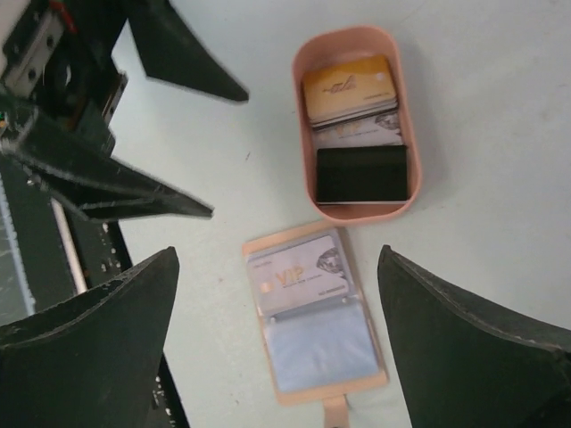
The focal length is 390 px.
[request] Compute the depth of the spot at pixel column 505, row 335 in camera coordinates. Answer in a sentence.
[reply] The distance between the lens and the spot at pixel column 505, row 335 is 7.1 cm.
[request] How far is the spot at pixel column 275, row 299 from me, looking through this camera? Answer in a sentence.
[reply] The spot at pixel column 275, row 299 has a depth from the camera of 36.6 cm.
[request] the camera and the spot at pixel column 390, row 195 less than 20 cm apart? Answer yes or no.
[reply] No
